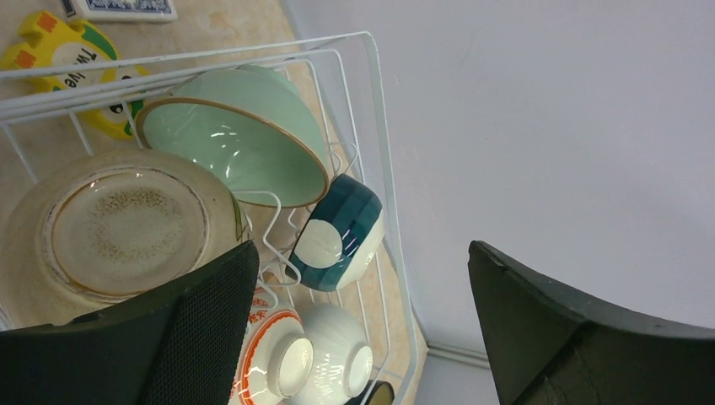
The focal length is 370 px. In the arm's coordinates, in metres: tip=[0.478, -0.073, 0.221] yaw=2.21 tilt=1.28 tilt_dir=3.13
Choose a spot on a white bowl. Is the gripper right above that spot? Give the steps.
White bowl: at (341, 371)
Where the gripper would land: (93, 230)
Offset right in the image ~ 0.182 m
Offset up in the image ~ -0.150 m
Image right, in the arm's axes = (cos(yaw), sin(yaw)) = (cos(2.21), sin(2.21)) = (-0.597, 0.803)
Image up, in the arm's axes = (-sin(yaw), cos(yaw)) = (-0.803, -0.597)
Move = offset right * image right + offset up * image up = 0.182 * (-0.597, 0.803) + (-0.150) * (-0.803, -0.597) = (0.012, 0.236) m
Goal = tip + move = (0.478, -0.073) + (0.012, 0.236) = (0.490, 0.163) m
Length of the move = sqrt(0.012**2 + 0.236**2) = 0.236 m
Lined up (within 0.02 m)? 0.236 >= 0.02, so no
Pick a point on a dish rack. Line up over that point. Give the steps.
Dish rack: at (38, 110)
Where the gripper would land: (93, 230)
Offset right in the image ~ -0.033 m
Offset up in the image ~ 0.069 m
Image right, in the arm's axes = (cos(yaw), sin(yaw)) = (cos(2.21), sin(2.21)) = (-0.597, 0.803)
Image up, in the arm's axes = (-sin(yaw), cos(yaw)) = (-0.803, -0.597)
Move = offset right * image right + offset up * image up = -0.033 * (-0.597, 0.803) + 0.069 * (-0.803, -0.597) = (-0.036, -0.068) m
Goal = tip + move = (0.478, -0.073) + (-0.036, -0.068) = (0.442, -0.141) m
Length of the move = sqrt((-0.036)**2 + (-0.068)**2) = 0.077 m
Lined up before moving (within 0.02 m)? 0.077 >= 0.02, so no
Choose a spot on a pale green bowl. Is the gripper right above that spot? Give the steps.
Pale green bowl: at (232, 121)
Where the gripper would land: (93, 230)
Offset right in the image ~ 0.047 m
Offset up in the image ~ 0.073 m
Image right, in the arm's axes = (cos(yaw), sin(yaw)) = (cos(2.21), sin(2.21)) = (-0.597, 0.803)
Image up, in the arm's axes = (-sin(yaw), cos(yaw)) = (-0.803, -0.597)
Move = offset right * image right + offset up * image up = 0.047 * (-0.597, 0.803) + 0.073 * (-0.803, -0.597) = (-0.087, -0.006) m
Goal = tip + move = (0.478, -0.073) + (-0.087, -0.006) = (0.391, -0.079) m
Length of the move = sqrt((-0.087)**2 + (-0.006)**2) = 0.087 m
Lined up (within 0.02 m)? 0.087 >= 0.02, so no
